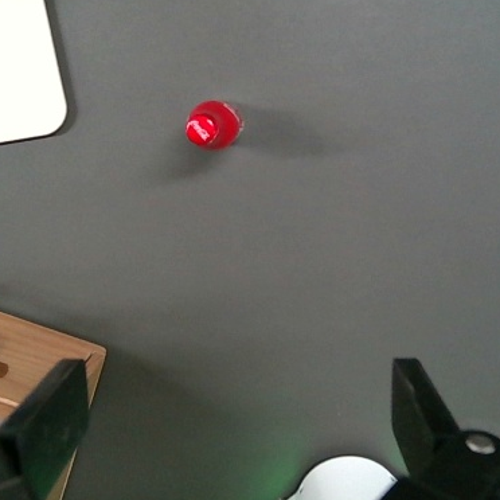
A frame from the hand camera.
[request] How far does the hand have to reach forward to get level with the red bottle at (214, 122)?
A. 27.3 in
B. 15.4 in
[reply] B
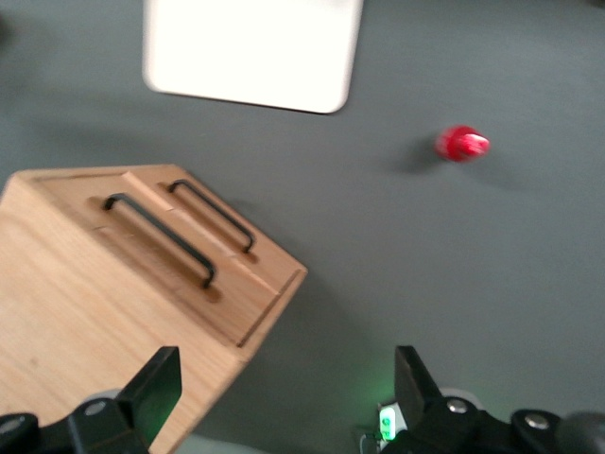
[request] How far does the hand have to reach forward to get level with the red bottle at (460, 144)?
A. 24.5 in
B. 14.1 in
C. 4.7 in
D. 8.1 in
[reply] B
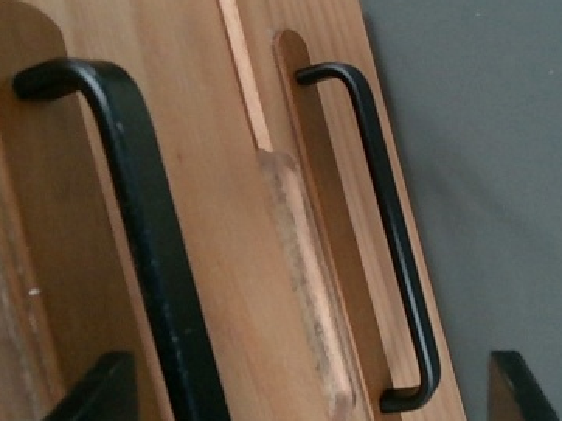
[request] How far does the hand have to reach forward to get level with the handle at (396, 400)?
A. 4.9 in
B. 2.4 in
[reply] A
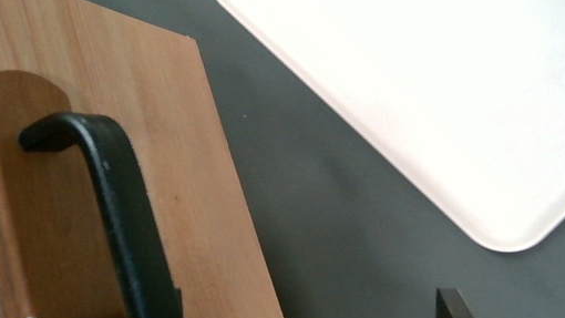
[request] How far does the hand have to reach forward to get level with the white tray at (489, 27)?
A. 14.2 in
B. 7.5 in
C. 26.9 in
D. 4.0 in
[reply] B
